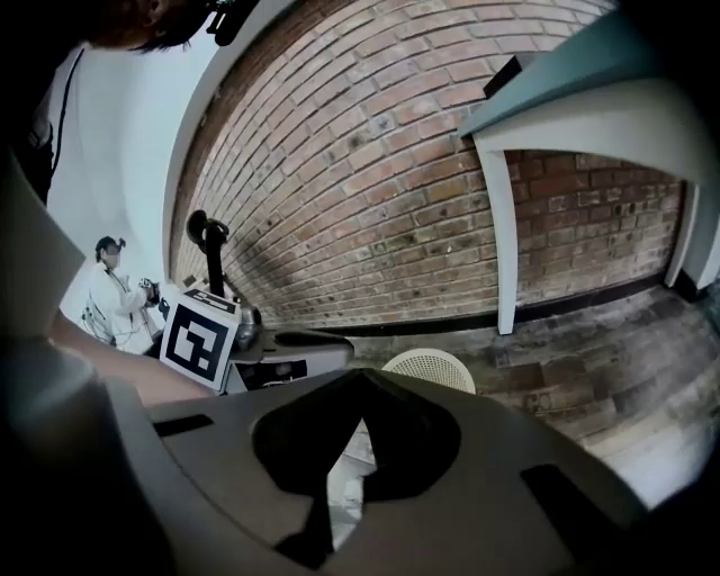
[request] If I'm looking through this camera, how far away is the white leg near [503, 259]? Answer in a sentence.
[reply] From the viewpoint of this photo, the white leg near [503, 259] is 428 millimeters away.
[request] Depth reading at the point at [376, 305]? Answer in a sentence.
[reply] The image puts the point at [376, 305] at a depth of 805 millimeters.
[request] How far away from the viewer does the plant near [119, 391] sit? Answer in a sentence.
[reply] I can't see the plant here.
